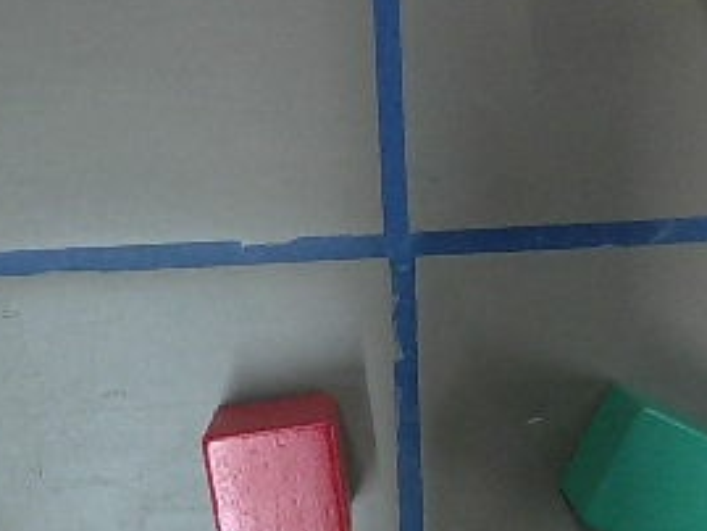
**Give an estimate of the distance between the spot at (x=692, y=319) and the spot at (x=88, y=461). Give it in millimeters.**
It comes to 249 mm.

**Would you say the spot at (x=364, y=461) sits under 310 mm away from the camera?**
No.

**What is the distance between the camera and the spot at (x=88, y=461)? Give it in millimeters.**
Around 488 mm.

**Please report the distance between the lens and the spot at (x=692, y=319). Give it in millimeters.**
The depth is 489 mm.

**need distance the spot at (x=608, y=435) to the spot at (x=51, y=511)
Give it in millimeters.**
225 mm

